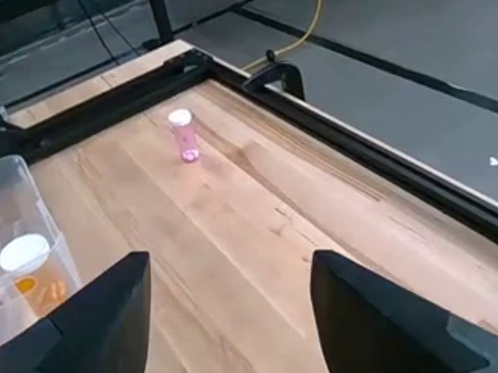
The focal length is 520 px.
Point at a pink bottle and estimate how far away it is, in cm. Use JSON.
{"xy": [181, 118], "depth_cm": 61.0}
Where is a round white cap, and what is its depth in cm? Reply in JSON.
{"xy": [26, 253], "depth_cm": 45.8}
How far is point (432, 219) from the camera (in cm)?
47.7
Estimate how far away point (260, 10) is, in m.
3.369
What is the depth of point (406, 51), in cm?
253.0
